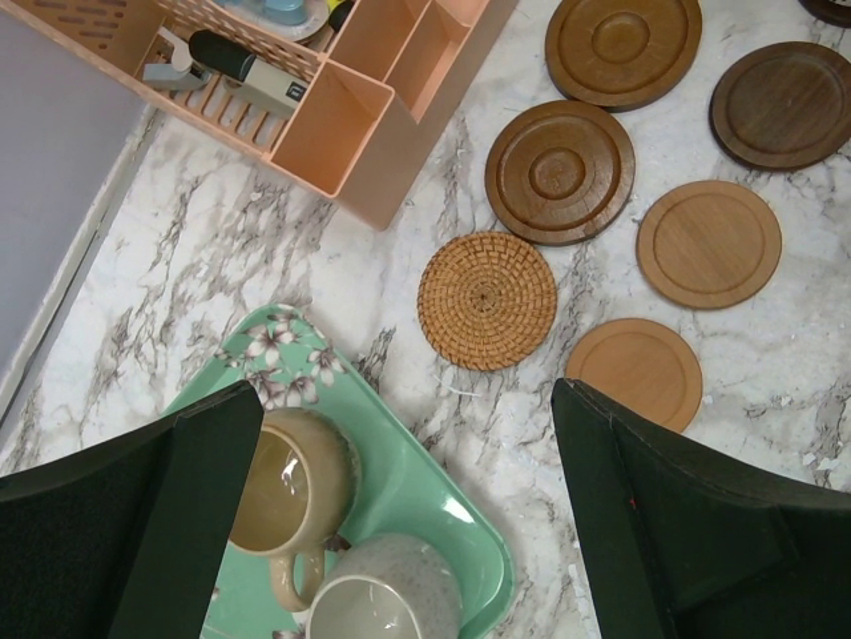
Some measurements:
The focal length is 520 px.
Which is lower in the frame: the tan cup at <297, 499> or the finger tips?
the tan cup at <297, 499>

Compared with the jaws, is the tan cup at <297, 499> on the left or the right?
left

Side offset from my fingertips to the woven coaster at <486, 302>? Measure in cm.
5 right

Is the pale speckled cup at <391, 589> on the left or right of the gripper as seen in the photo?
left

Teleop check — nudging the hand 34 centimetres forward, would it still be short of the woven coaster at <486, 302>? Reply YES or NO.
NO

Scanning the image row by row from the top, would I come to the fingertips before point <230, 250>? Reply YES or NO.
NO

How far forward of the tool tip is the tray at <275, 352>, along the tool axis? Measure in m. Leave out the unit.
0.19

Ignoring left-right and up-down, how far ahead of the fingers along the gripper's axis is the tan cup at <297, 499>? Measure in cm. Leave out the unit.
8

